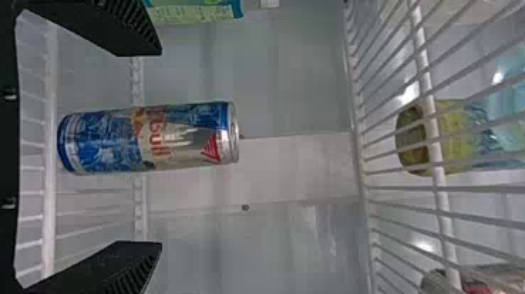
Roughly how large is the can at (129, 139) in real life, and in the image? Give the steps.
Real span ≈ 13.5 cm
Opposite edges: (57, 144), (237, 133)
Span in pixels = √((237 − 57)² + (144 − 133)²) = 180 px
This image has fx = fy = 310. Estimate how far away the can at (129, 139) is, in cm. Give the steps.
Distance from the camera = focal length × real span ÷ span in pixels = 310 × 13.5 ÷ 180 = 23.2 cm
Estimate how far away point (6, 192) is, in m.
0.083
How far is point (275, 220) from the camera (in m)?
0.393
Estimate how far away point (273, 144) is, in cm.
39.6
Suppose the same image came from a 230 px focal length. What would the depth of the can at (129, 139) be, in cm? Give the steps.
Distance from the camera = focal length × real span ÷ span in pixels = 230 × 13.5 ÷ 180 = 17.2 cm
